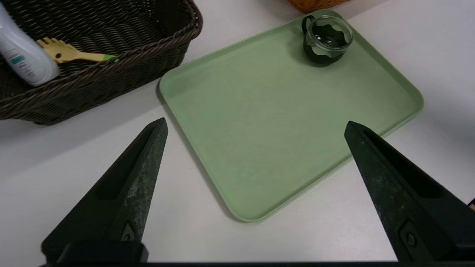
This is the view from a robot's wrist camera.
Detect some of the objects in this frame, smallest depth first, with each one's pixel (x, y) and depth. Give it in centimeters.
- white plastic bottle: [25, 56]; 31.1 cm
- yellow wooden fork: [61, 52]; 36.8 cm
- green tray: [266, 124]; 37.2 cm
- dark brown wicker basket: [149, 39]; 41.6 cm
- glass cup: [327, 38]; 42.2 cm

